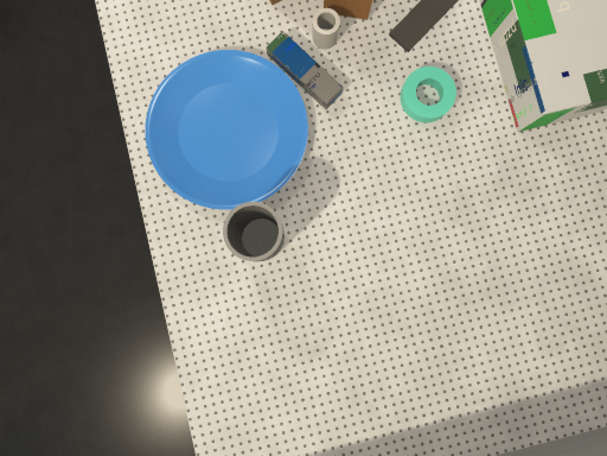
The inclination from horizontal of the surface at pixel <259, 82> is 21 deg.
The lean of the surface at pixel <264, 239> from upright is 90 deg.
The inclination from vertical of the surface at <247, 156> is 90 deg.
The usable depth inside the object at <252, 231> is 10.0 cm.
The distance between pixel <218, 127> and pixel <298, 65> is 11.7 cm.
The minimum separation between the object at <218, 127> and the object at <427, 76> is 11.4 cm.
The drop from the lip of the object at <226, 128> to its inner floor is 1.4 cm.
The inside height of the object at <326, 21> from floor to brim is 3.7 cm.
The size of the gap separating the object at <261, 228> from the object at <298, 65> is 14.2 cm.
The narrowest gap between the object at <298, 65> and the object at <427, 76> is 6.9 cm.
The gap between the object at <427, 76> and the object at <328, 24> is 9.5 cm.
